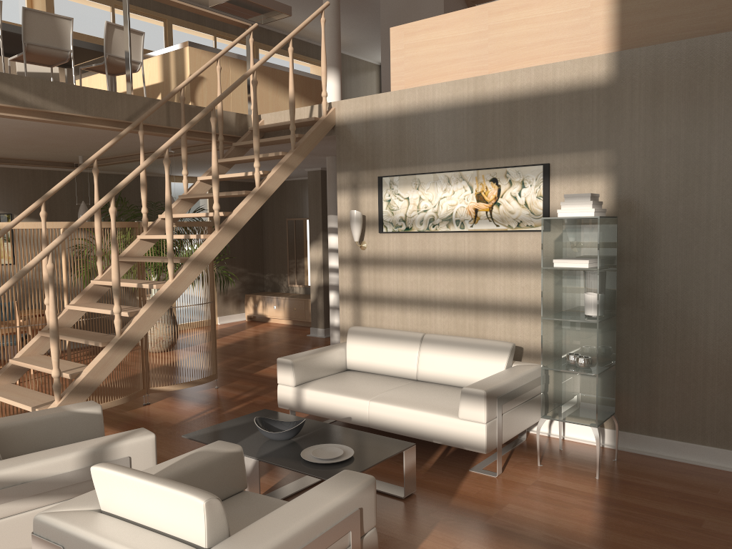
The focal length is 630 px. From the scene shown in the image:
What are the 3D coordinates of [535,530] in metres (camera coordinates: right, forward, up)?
(0.86, 3.24, -1.31)

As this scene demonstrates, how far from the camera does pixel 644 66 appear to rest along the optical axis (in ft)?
13.6

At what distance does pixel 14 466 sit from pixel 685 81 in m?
4.26

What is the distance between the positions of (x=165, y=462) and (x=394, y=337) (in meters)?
2.55

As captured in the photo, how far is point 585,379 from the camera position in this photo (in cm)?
424

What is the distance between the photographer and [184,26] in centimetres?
974

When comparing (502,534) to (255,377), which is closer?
(502,534)

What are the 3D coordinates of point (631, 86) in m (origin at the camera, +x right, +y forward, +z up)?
(1.76, 4.20, 1.25)

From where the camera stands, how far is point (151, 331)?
7972 millimetres

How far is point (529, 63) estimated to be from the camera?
4815 millimetres

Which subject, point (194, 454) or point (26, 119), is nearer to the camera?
point (194, 454)

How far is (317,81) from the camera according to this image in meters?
8.61

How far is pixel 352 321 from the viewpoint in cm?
580

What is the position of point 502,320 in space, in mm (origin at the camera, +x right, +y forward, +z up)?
(1054, 4879, -355)

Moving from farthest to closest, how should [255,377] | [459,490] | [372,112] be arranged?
1. [255,377]
2. [372,112]
3. [459,490]

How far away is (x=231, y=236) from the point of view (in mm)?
4838

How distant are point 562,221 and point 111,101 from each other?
3.67 meters

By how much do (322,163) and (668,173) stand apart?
16.2 ft

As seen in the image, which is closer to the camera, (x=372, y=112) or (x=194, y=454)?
(x=194, y=454)

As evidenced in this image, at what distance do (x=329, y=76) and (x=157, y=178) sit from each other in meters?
3.54

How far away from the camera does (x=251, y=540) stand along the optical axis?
2001 millimetres

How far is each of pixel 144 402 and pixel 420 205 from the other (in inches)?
119

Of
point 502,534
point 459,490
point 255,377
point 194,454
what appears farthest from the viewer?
point 255,377
